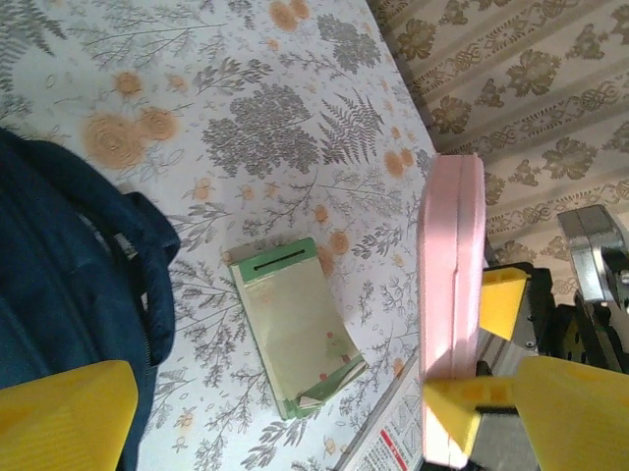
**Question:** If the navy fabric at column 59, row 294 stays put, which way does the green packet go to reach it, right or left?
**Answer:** left

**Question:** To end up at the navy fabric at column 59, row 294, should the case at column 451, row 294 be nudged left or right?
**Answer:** left

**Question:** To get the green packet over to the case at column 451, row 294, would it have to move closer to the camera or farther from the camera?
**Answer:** closer

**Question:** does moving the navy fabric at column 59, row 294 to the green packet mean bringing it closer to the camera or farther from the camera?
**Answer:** farther

